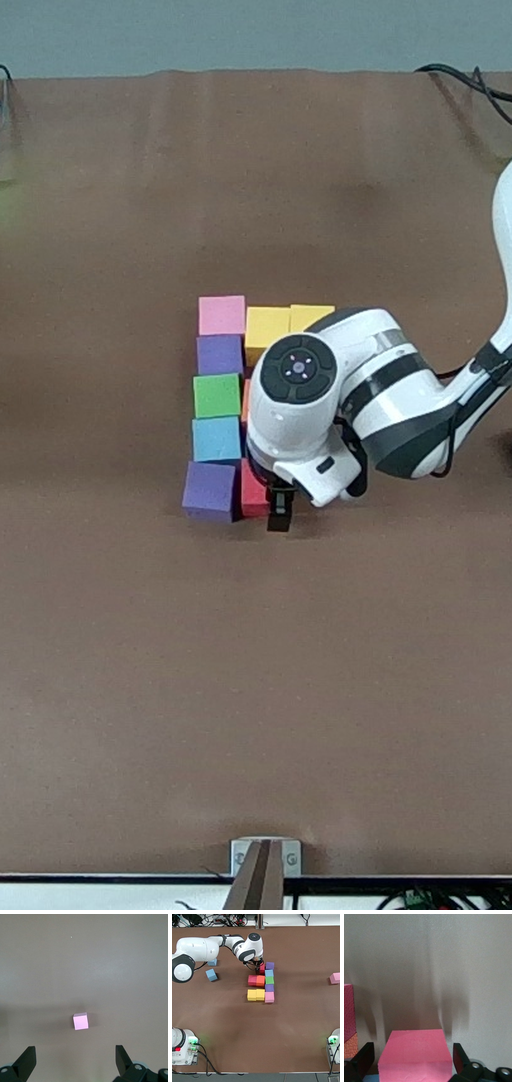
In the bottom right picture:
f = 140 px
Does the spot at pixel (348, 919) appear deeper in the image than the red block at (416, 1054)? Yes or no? yes
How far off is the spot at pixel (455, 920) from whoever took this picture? around 0.141 metres
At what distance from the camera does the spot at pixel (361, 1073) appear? around 0.114 metres
